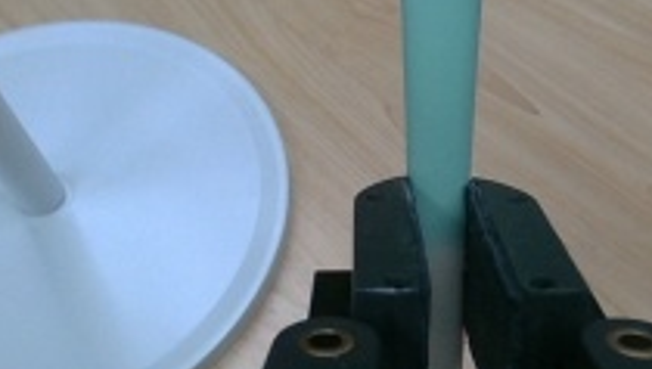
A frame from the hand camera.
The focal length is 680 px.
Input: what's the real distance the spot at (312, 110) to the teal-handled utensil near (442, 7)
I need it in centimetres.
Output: Around 25.3 centimeters.
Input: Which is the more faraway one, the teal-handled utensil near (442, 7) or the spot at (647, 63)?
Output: That's the spot at (647, 63).
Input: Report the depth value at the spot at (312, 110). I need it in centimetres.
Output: I'd say 33.4 centimeters.
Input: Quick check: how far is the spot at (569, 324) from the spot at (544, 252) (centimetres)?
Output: Somewhere around 1.1 centimeters.
